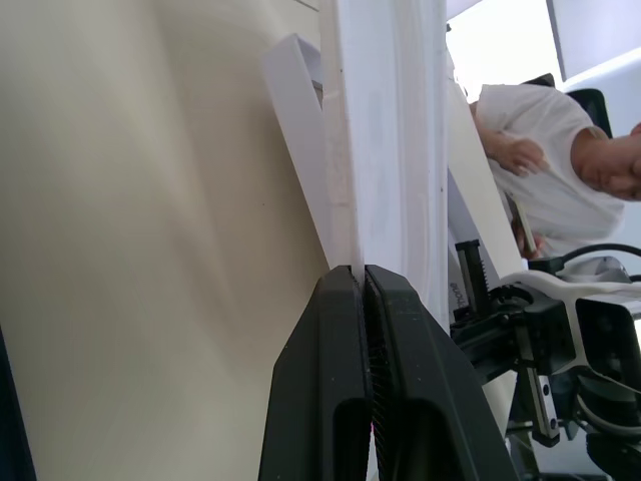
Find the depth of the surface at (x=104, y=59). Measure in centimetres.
15.4 centimetres

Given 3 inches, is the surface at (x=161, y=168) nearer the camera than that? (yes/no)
no

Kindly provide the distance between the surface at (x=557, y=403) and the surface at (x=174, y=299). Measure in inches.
9.4 inches

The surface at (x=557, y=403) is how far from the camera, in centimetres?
24.7 centimetres

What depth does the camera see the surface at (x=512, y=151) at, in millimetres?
947 millimetres

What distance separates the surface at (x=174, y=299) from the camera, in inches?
5.9 inches

